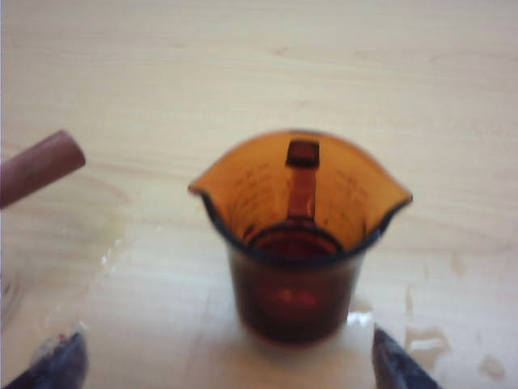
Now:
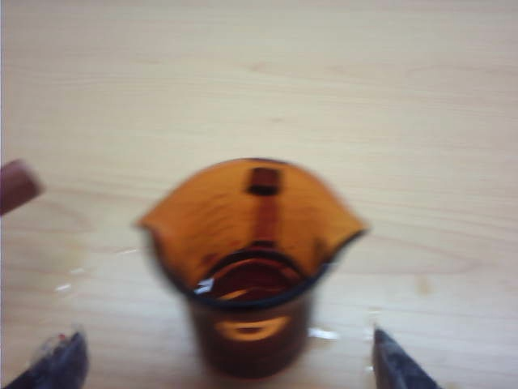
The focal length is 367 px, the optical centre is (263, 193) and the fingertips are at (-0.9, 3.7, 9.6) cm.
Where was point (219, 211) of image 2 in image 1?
[261, 182]
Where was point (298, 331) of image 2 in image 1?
[340, 300]
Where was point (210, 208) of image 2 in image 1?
[252, 179]
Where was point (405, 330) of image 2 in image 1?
[442, 306]
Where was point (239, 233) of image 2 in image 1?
[278, 206]
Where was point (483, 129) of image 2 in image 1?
[508, 115]
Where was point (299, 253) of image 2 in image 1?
[336, 227]
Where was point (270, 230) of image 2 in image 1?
[308, 204]
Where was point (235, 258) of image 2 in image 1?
[274, 230]
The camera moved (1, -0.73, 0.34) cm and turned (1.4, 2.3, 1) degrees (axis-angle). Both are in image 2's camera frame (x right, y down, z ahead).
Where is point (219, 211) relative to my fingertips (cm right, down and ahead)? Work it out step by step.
In image 1: (261, 182)
Lens distortion: small
Corrected for the turn = (261, 182) rotated by (-1.4, -2.3, -1) degrees = (246, 191)
Disparity in x = 246 - 219 = 27 px
Pixels from centre = 246 - 263 = -17 px
Depth = (focal length · move right - pixels from centre · move ahead) / disparity = (367 · 1 - (-17) · 0.34) / 27 = (367 - (-5.78)) / 27 = 372.78 / 27 = 13.8 cm
Right of the camera = (x - centre x) · depth / focal length = (219 - 263) · 13.8 / 367 = -1.7 cm
Down from the camera = (y - centre y) · depth / focal length = (211 - 193) · 13.8 / 367 = 0.7 cm
Offset = (right, down, depth) - fingertips = (-1.7, 0.7, 13.8) - (-0.9, 3.7, 9.6) = (-0.8, -3.0, 4.2) cm
Between the fingers? no
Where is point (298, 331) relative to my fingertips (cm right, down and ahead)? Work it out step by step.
In image 1: (340, 300)
Lens distortion: small
Corrected for the turn = (340, 300) rotated by (-1.4, -2.3, -1) degrees = (327, 308)
Disparity in x = 327 - 298 = 29 px
Pixels from centre = 327 - 263 = 64 px
Depth = (focal length · move right - pixels from centre · move ahead) / disparity = (367 · 1 - 64 · 0.34) / 29 = (367 - 21.76) / 29 = 345.24 / 29 = 11.9 cm
Right of the camera = (x - centre x) · depth / focal length = (298 - 263) · 11.9 / 367 = 1.1 cm
Down from the camera = (y - centre y) · depth / focal length = (331 - 193) · 11.9 / 367 = 4.5 cm
Offset = (right, down, depth) - fingertips = (1.1, 4.5, 11.9) - (-0.9, 3.7, 9.6) = (2.0, 0.8, 2.3) cm
Between the fingers? no
